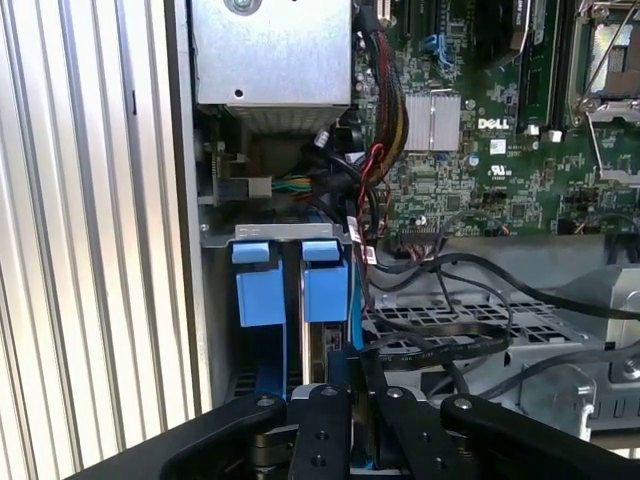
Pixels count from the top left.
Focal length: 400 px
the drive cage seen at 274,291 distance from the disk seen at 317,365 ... 4.6cm
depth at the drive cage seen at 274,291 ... 18.5cm
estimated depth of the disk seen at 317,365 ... 20.0cm
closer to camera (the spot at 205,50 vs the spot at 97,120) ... the spot at 205,50
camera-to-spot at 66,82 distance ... 29.2cm
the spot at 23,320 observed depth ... 31.6cm
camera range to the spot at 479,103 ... 31.2cm
